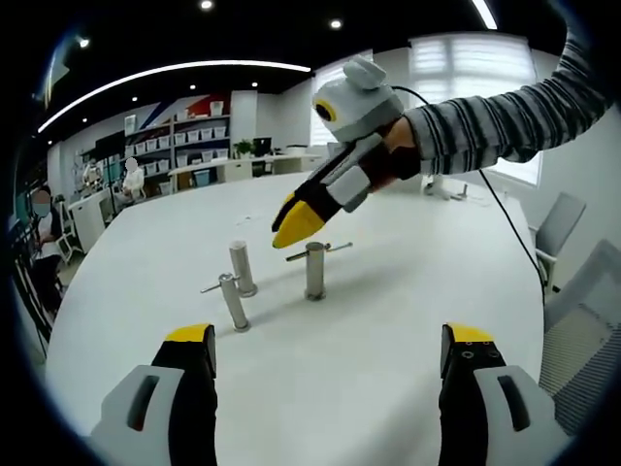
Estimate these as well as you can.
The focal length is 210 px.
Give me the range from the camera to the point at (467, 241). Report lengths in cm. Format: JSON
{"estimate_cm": 38}
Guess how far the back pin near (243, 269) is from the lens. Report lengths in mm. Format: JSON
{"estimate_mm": 213}
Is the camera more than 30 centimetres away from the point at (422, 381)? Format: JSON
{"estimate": false}
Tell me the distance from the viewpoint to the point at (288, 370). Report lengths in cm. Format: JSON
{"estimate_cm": 14}
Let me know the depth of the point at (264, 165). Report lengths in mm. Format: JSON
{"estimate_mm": 3690}
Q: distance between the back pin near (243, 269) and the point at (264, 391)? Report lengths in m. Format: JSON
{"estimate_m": 0.13}
